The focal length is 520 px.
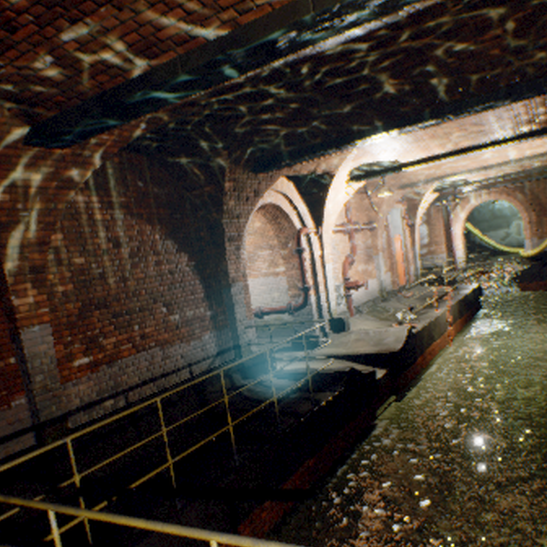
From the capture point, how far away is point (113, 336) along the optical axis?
7.98 metres

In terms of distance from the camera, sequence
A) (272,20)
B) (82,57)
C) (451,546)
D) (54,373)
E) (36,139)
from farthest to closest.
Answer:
(451,546), (54,373), (36,139), (82,57), (272,20)

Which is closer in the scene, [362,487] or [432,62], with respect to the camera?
[432,62]

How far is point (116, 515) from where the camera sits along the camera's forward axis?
2667mm

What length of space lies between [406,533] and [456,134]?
9.20 m

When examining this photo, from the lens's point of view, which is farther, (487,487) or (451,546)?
(487,487)

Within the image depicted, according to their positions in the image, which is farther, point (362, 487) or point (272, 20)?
point (362, 487)

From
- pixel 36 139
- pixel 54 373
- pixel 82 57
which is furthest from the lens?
pixel 54 373

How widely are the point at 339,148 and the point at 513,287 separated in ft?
75.8

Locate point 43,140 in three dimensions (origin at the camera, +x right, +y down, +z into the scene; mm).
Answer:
(-2583, -1437, 5832)

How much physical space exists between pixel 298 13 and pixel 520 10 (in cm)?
334

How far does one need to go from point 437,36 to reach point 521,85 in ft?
7.28

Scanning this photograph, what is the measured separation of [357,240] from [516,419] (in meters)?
9.79

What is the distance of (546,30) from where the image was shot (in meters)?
6.91

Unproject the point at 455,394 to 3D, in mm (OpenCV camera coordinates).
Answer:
(6116, 4257, 17994)

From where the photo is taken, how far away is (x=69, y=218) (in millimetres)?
7604

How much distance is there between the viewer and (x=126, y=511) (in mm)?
5587

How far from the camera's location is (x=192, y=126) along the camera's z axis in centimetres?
821

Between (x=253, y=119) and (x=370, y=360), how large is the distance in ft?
23.6

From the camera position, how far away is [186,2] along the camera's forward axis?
414 centimetres

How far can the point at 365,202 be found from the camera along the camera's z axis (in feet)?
62.4

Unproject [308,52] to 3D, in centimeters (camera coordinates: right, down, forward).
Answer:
(33, -230, 602)

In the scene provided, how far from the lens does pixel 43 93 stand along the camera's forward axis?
16.9ft
